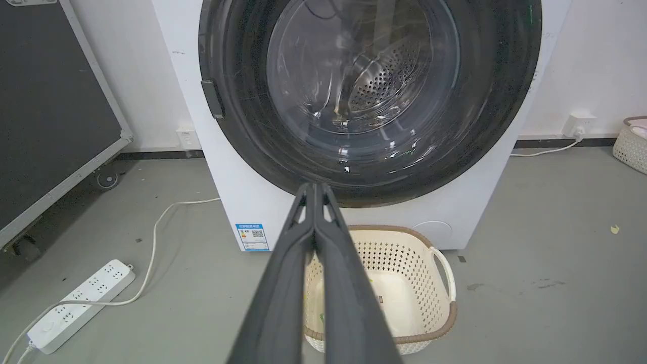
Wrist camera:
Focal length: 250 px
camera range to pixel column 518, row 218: 0.76 m
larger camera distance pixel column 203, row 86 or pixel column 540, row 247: Pixel column 540, row 247
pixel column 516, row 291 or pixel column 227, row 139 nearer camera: Pixel column 227, row 139
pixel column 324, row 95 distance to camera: 0.47 m
